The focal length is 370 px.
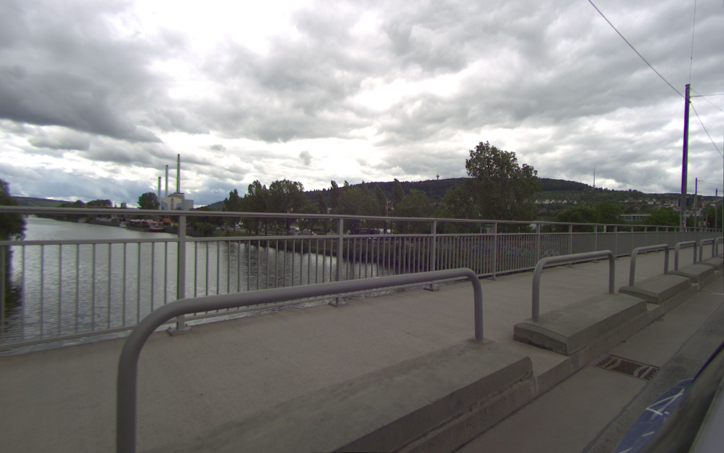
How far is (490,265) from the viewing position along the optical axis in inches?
334

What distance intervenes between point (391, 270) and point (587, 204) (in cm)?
7838

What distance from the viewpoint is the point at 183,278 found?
13.6 feet

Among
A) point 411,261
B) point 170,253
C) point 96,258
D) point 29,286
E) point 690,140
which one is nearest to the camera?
point 29,286

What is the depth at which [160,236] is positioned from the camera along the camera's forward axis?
13.3 ft

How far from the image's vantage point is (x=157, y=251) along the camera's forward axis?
401 centimetres

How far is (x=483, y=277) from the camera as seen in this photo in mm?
8381

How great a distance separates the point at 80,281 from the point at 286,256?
2.37 metres

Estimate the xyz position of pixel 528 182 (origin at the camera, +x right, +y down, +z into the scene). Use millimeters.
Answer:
(35319, -7846, 77377)

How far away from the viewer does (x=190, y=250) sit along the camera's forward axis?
165 inches

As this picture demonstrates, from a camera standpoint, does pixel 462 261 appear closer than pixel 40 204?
No

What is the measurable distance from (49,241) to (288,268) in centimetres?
251

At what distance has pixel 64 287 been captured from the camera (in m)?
3.54

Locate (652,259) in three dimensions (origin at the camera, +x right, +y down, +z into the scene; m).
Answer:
(10.73, 1.32, 13.62)

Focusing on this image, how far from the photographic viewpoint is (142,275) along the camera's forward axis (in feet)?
12.9

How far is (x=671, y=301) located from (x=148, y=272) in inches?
330

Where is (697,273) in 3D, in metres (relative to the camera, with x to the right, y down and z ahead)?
(8.45, 1.23, 9.29)

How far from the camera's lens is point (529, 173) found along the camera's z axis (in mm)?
79859

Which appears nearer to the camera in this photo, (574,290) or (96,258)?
(96,258)

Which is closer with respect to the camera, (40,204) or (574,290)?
(40,204)

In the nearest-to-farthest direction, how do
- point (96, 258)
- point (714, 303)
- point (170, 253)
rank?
point (96, 258), point (170, 253), point (714, 303)

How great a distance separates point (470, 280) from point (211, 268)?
5.53 meters

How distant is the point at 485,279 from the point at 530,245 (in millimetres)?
2303
